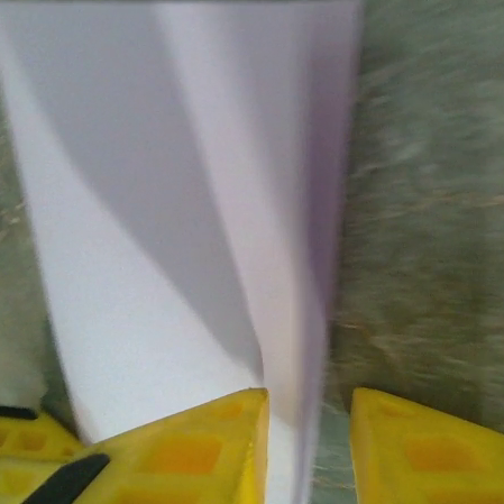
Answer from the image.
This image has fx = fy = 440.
[request] Is the paper @ column 179, row 129 left or right of the robot hand?
[reply] left
[request] My hand camera: how far up or down to the paper @ column 179, row 129 from my aim? Use cm. Number only. Count up as positive.
[reply] 5.2
[request] distance camera the paper @ column 179, row 129
Use cm. Number only.
[reply] 10.2
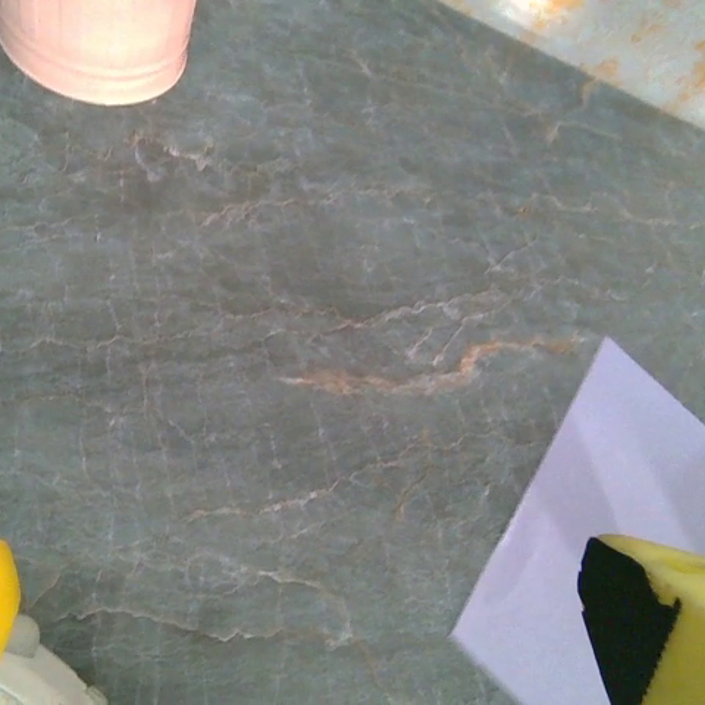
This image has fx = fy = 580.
[request] Is the paper @ column 635, row 466 left or right of the robot hand?
[reply] right
[request] distance camera the paper @ column 635, row 466
Use cm. Number only.
[reply] 29.6
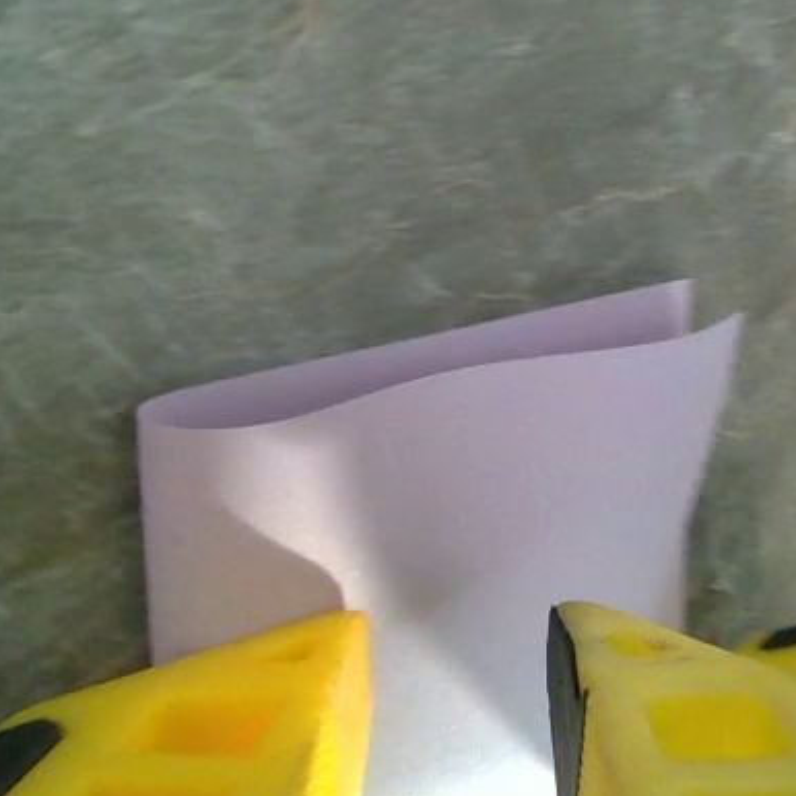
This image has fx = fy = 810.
[request] distance camera the paper @ column 458, row 481
Use cm. Number only.
[reply] 10.6
